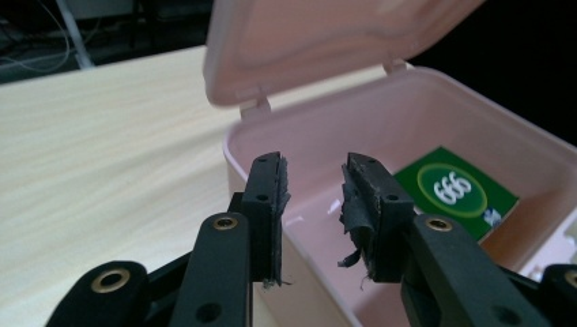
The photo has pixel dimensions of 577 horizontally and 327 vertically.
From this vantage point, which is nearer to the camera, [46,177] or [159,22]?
[46,177]

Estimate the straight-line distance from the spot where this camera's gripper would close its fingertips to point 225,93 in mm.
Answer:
100

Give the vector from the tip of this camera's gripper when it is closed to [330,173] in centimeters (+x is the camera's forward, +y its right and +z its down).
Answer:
(18.5, 3.2, 0.3)

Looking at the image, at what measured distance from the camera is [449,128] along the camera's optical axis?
0.273 metres

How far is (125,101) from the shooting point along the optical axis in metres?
0.390

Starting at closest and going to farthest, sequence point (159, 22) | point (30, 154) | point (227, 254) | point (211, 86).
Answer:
point (227, 254) < point (211, 86) < point (30, 154) < point (159, 22)

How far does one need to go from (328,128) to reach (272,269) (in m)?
0.183

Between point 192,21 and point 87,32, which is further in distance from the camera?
point 87,32

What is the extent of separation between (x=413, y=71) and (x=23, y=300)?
1.189 feet

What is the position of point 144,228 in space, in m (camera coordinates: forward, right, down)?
(0.267, -0.130, 0.058)

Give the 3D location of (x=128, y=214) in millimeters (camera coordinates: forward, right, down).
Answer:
(274, -149, 47)

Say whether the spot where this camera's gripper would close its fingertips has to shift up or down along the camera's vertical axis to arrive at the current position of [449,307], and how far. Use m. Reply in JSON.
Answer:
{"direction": "down", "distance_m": 0.019}

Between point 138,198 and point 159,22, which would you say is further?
point 159,22

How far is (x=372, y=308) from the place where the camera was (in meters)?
0.237

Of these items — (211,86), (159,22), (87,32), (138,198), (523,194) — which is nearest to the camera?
(211,86)

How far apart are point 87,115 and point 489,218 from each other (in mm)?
435

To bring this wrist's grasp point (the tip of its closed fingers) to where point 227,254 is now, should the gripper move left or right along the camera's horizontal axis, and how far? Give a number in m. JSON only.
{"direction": "left", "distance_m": 0.022}

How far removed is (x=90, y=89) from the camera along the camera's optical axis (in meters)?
0.399

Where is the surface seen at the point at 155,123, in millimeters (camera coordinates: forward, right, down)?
(367, -166, -50)

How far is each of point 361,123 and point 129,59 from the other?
170.6 centimetres

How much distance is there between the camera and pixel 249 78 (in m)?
0.185

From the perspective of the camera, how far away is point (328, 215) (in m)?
0.295

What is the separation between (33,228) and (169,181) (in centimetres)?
11.7

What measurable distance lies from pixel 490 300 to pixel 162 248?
0.837 ft

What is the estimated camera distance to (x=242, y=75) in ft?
0.591

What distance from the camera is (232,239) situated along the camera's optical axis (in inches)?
2.58

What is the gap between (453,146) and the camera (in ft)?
0.904
